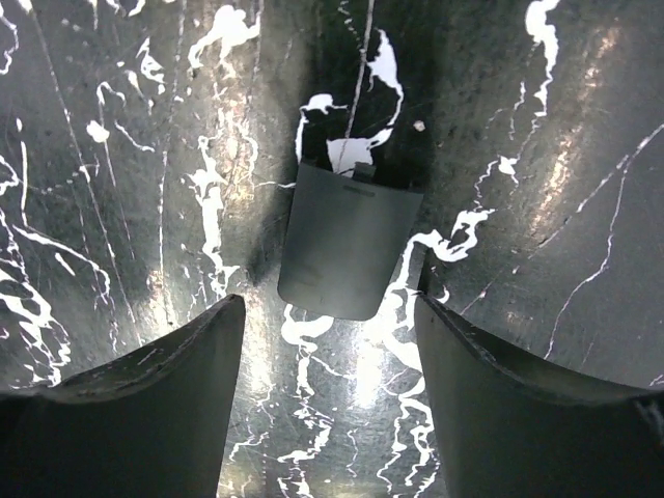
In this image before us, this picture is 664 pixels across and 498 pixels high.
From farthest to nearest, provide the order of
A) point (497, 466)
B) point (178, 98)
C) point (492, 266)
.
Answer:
point (492, 266), point (178, 98), point (497, 466)

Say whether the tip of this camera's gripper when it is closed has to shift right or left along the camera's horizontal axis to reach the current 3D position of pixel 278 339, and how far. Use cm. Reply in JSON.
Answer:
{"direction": "left", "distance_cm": 2.3}

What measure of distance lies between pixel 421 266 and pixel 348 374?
6.7 cm

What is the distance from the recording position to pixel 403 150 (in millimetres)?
118

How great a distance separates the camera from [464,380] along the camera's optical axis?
0.093 meters

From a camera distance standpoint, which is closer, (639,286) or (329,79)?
(329,79)

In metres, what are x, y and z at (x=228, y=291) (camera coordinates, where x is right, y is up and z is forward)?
(-0.042, -0.015, 0.159)

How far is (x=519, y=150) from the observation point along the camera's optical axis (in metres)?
0.114

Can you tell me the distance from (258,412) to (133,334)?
0.238ft

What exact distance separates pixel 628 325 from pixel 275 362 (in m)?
0.139

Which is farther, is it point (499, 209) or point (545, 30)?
point (499, 209)

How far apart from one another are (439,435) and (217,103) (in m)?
0.115

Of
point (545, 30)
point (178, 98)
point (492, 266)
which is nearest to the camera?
point (545, 30)

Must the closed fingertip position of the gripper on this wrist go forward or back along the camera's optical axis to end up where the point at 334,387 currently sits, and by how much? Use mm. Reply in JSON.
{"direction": "forward", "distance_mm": 37}

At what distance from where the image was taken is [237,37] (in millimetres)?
106

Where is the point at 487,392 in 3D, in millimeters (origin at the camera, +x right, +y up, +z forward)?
(30, -28, 80)

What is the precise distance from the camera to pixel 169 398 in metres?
0.080

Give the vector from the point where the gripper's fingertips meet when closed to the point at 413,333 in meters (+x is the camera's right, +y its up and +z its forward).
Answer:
(0.032, -0.012, 0.012)

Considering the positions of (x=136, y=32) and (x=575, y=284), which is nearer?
(x=136, y=32)

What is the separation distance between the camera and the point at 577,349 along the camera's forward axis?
15.5cm

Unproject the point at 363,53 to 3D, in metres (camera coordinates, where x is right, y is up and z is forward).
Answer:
(0.007, 0.052, 0.105)

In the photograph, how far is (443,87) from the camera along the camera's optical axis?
4.22 inches

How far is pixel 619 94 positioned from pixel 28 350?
0.260 metres

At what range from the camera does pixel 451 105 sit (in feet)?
0.359

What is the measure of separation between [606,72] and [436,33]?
0.044 meters

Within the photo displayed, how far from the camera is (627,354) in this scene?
154 millimetres

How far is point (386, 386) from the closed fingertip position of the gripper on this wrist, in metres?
0.057
